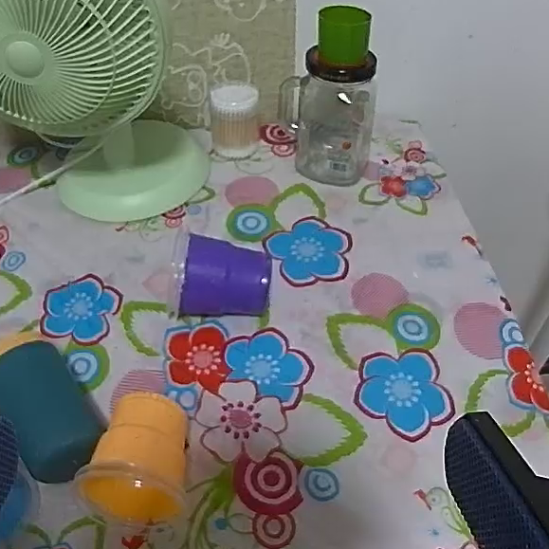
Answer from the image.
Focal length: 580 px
Question: Which direction, right or left, would a camera pan that heads toward the green fan?
(A) right
(B) left
Answer: B

Question: Would pushing the green fan to the left, as seen from the camera, move it toward the purple cup at (215, 275)?
(A) yes
(B) no
Answer: B

Question: If a camera held a short fixed distance away must tile images to capture a whole object, which of the green fan or the purple cup at (215, 275) would need more tiles?
(A) the purple cup
(B) the green fan
Answer: B

Question: If the purple cup at (215, 275) were tagged 'large' and the green fan tagged 'small', would the tags be wrong?
(A) no
(B) yes
Answer: B

Question: To slide the orange cup at (131, 481) toward the purple cup at (215, 275), which way should I push it, right or left, from the camera's view?
(A) right
(B) left
Answer: A

